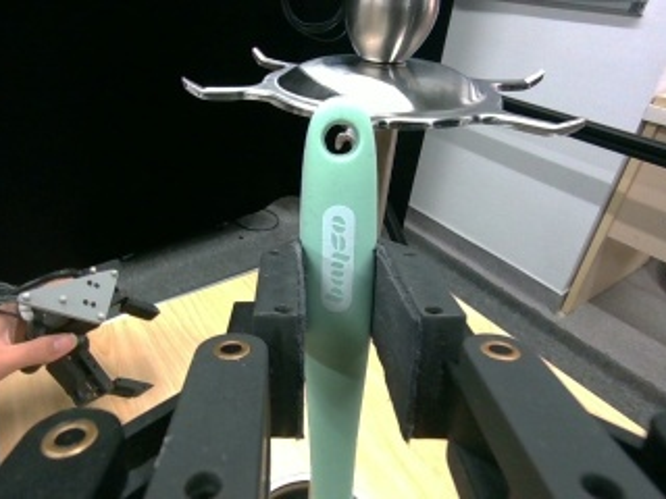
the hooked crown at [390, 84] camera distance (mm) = 148
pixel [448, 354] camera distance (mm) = 77
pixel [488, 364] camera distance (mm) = 67
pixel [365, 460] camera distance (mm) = 462
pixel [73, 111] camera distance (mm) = 1268
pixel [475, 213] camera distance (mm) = 1760
